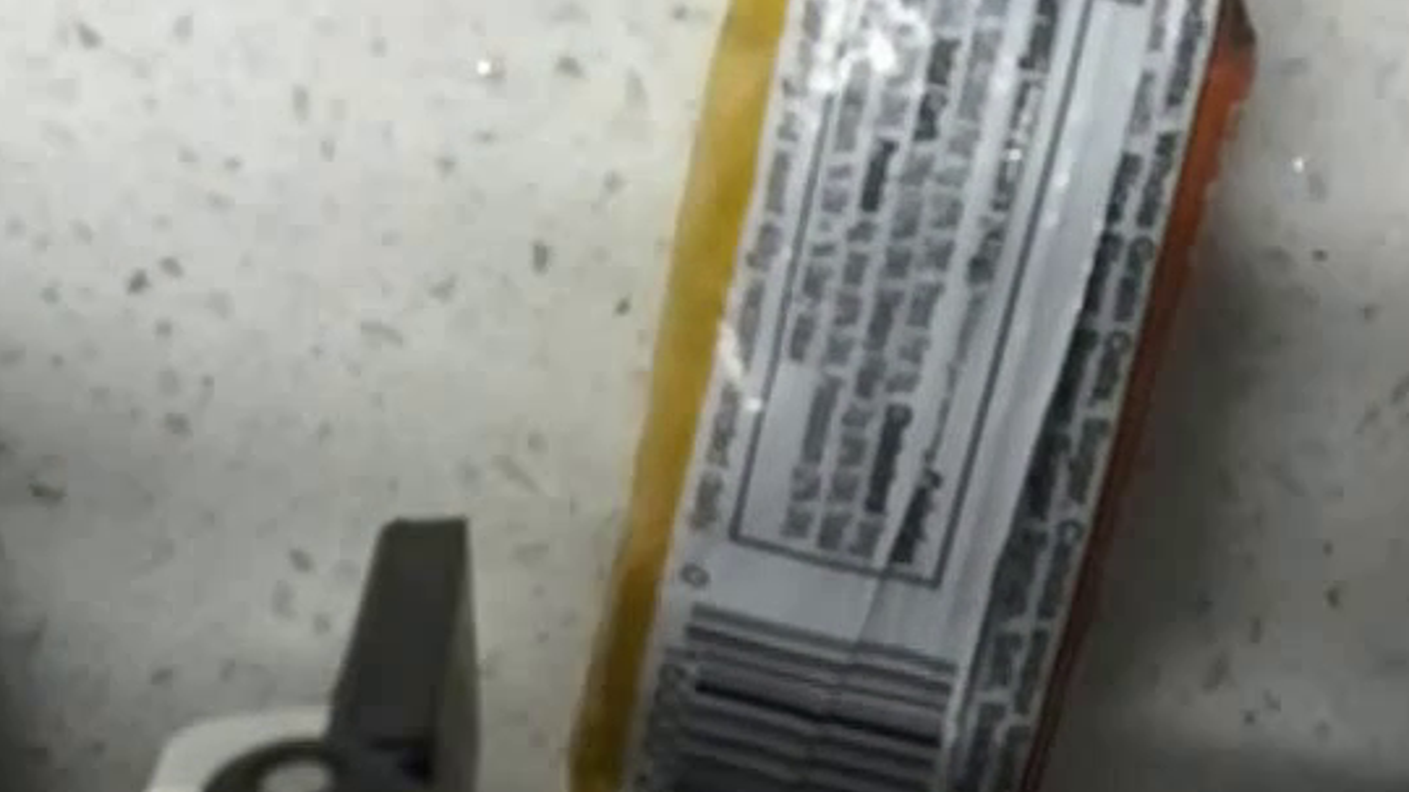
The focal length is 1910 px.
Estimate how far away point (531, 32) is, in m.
0.176
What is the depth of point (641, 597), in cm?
16.7
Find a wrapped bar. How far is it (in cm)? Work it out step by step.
Position in the image: (911, 338)
Endpoints: (653, 349), (1131, 443)
Size in pixels = sqrt((1131 - 653)^2 + (443 - 349)^2) = 487 px
Actual size: about 4.1 cm
Depth = focal length * actual size / size in pixels = 1910 * 4.1 / 487 = 16.1 cm
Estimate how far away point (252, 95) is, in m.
0.178
